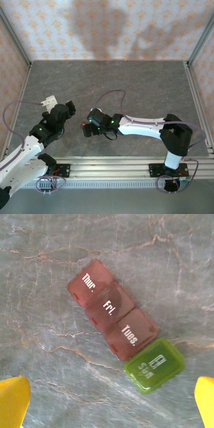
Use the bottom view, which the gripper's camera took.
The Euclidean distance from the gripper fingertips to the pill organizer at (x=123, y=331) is 5 cm.
